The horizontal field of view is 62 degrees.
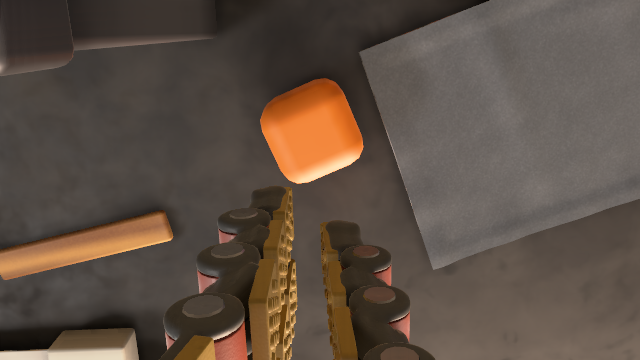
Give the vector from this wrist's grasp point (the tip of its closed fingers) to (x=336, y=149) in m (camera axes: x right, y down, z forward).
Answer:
(0.015, -0.048, 0.178)

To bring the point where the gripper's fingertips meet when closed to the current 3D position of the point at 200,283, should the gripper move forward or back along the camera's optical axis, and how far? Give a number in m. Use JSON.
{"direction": "back", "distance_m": 0.044}

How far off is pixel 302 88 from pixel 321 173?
0.057m

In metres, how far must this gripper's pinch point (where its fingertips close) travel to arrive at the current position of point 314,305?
0.280

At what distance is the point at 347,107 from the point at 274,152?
0.056m

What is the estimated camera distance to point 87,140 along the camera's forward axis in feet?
1.298

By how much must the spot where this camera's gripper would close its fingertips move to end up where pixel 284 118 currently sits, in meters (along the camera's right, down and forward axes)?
(-0.019, -0.067, 0.173)

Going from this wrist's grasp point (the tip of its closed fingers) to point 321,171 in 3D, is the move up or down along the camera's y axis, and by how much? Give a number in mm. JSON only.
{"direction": "up", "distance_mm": 34}

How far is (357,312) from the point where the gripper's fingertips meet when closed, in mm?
46

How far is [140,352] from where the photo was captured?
1.460 feet

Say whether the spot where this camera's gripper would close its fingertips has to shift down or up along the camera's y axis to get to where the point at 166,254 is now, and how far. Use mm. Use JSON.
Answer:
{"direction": "down", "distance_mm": 31}

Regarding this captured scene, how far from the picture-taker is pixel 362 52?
1.233 ft

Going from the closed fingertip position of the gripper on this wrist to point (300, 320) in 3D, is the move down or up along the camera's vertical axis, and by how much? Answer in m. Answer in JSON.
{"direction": "down", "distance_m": 0.088}

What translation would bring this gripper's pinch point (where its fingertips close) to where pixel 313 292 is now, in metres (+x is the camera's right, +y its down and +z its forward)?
(-0.001, 0.064, 0.266)

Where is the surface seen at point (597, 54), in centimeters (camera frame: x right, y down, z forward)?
(19.9, -9.0, 38.1)

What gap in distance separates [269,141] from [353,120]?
0.057 m

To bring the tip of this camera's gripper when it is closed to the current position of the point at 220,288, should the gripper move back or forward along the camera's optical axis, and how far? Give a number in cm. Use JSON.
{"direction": "back", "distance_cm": 5.6}

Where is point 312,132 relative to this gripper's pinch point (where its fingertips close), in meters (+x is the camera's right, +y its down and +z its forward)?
(-0.001, -0.059, 0.175)

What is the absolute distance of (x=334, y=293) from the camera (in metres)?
0.133

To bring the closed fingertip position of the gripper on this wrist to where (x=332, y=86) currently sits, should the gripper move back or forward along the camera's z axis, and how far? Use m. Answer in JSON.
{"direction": "forward", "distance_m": 0.176}
